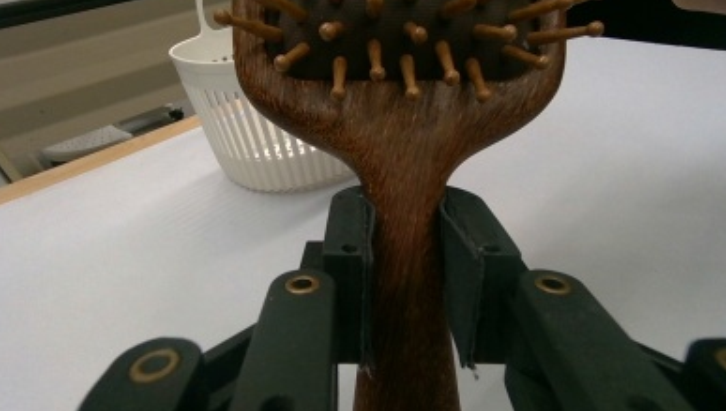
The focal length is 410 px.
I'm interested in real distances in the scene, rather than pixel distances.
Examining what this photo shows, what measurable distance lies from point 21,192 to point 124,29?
1022mm

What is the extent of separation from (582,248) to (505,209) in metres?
0.05

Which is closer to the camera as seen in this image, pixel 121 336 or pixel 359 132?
pixel 359 132

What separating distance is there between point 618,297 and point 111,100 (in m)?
1.46

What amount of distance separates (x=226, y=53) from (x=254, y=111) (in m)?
0.09

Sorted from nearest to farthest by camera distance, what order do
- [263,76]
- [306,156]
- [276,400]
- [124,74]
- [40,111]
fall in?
[276,400]
[263,76]
[306,156]
[40,111]
[124,74]

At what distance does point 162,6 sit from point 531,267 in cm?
139.7

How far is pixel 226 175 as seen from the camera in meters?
0.33

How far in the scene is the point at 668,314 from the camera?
0.606ft

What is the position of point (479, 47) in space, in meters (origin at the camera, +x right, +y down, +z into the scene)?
(0.023, -0.031, 0.080)

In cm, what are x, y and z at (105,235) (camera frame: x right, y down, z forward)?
(-18.6, 2.2, 29.2)

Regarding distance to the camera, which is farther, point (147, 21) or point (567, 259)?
point (147, 21)

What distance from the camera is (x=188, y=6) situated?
1.28 m

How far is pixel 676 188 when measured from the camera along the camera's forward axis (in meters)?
0.25

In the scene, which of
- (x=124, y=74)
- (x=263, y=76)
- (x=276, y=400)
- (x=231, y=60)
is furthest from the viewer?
(x=124, y=74)

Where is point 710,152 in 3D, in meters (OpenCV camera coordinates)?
(0.238, -0.036, 0.277)

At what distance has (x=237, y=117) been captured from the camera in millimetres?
265

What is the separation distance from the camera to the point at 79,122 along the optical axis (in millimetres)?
1242

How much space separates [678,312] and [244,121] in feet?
0.84

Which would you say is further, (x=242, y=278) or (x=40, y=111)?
(x=40, y=111)

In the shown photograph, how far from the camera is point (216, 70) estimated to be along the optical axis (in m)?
0.25

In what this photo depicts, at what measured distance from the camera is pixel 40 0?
32.85 inches

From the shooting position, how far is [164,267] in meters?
0.26
